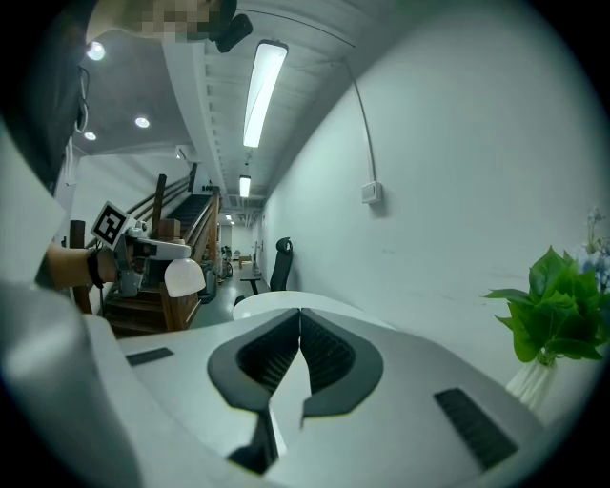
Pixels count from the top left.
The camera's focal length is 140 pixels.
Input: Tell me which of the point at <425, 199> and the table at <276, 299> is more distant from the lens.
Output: the table at <276, 299>
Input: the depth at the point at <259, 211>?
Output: 4.03 meters
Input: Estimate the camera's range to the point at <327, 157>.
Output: 0.98 meters
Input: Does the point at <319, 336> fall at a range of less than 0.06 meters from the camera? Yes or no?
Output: no
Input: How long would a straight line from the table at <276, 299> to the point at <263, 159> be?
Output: 2.42 meters
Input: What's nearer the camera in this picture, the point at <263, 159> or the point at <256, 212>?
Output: the point at <263, 159>
